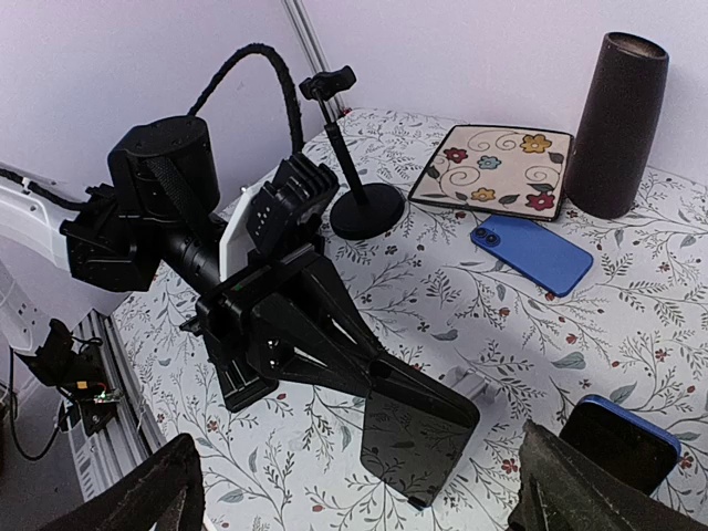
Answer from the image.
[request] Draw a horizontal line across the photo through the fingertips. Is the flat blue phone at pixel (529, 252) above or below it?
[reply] Above.
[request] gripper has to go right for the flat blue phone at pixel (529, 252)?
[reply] Yep.
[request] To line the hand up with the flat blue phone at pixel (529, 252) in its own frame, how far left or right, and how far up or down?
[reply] 20.0 cm to the right and 7.3 cm down.
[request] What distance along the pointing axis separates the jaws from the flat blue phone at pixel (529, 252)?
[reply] 30.6 cm.
